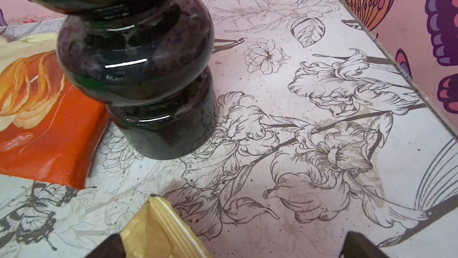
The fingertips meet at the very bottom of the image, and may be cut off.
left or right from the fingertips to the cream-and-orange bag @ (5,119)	left
